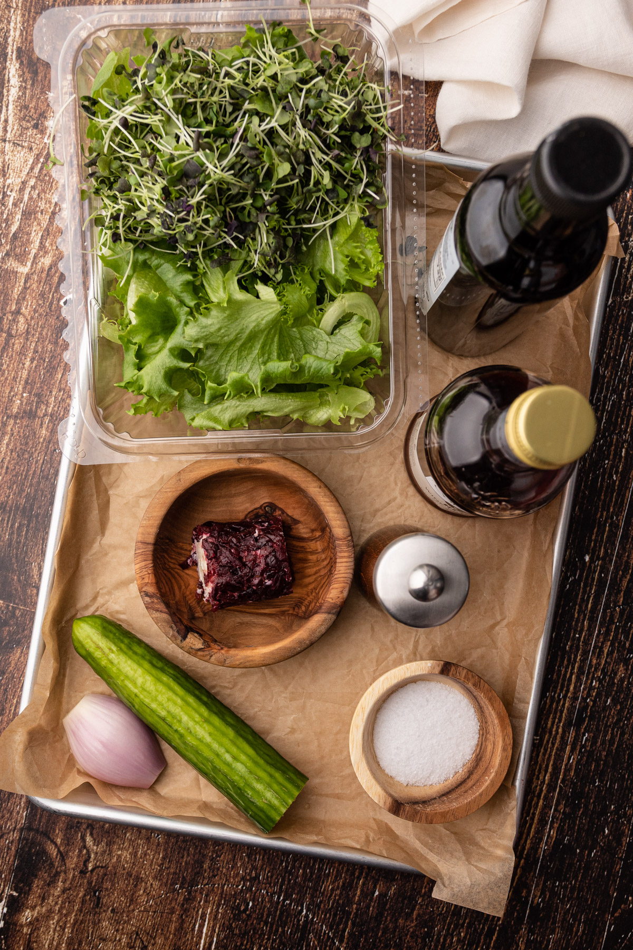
Input: Could you tell me the width of the silver pepper shaker in cm?
Output: My estimate is 5.0cm.
Input: How wide should I open the fingers to get around the olive wood bowl located at (235,503) in cm?
Output: 10.3cm, roughly.
Input: What's the actual width across the cucumber in cm?
Output: 3.1cm, roughly.
Input: Before the grasp: does the bottle with gold cap located at (498,442) fit within a 4cm grip aperture?
Output: no
